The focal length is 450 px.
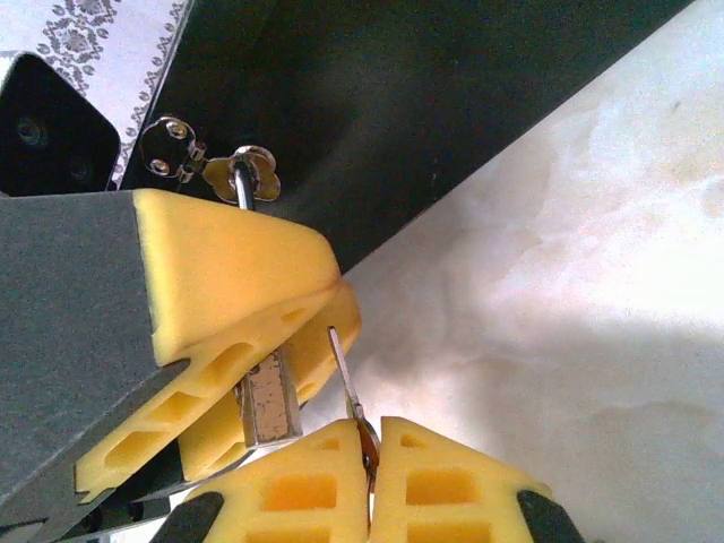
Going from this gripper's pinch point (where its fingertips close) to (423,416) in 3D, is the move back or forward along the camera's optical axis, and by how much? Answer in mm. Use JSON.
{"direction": "forward", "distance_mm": 28}

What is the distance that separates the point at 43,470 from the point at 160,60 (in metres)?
0.768

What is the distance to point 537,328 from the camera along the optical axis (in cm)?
10.0

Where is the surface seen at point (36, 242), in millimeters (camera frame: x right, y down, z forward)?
(-59, -6, 79)

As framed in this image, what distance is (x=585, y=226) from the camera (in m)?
0.097

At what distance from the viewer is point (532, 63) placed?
0.105 m

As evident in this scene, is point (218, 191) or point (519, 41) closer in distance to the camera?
point (519, 41)

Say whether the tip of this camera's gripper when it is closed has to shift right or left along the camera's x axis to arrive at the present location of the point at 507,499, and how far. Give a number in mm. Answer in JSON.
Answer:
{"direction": "right", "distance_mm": 20}

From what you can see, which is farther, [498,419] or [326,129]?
[326,129]

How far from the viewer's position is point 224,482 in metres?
0.067

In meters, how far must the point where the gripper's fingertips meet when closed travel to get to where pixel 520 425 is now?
0.034

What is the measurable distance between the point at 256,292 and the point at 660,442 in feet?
0.241

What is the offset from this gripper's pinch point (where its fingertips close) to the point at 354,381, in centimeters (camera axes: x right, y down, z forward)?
(-0.3, 0.1, 6.0)

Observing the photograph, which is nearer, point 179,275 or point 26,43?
point 179,275

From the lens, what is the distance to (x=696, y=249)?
7.8 cm

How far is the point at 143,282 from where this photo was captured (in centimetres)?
7.4

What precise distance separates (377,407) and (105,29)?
29.69 inches

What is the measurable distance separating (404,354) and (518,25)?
91mm

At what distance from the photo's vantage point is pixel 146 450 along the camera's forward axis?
86mm

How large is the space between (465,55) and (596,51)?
0.030m

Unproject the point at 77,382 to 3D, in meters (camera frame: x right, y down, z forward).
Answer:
(-0.045, 0.017, 0.069)

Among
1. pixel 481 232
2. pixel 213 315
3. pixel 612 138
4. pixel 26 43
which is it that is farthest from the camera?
pixel 26 43

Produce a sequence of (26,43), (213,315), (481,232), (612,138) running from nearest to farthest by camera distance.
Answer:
(213,315)
(612,138)
(481,232)
(26,43)

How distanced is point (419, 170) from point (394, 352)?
2.23 inches

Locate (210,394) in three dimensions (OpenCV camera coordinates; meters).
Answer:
(-0.029, 0.023, 0.086)

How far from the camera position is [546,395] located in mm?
93

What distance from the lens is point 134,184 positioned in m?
0.139
